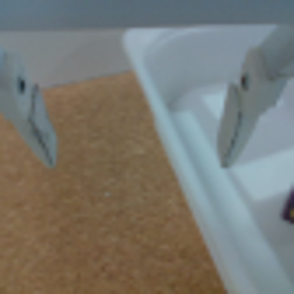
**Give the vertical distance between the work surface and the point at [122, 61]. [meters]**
Its height is 0.020 m.

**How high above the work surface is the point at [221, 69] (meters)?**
It's 0.023 m up.

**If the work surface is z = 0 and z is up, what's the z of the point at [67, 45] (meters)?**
It's 0.063 m up.

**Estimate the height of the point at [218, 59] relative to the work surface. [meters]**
Its height is 0.041 m.

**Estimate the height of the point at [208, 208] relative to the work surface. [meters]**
It's 0.101 m up.

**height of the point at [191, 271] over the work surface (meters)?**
It's 0.000 m up.

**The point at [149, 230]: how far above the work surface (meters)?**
It's 0.000 m up.

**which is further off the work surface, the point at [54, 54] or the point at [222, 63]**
It's the point at [54, 54].

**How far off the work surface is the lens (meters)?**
The camera is at 0.332 m.

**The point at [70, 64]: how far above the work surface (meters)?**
It's 0.033 m up.

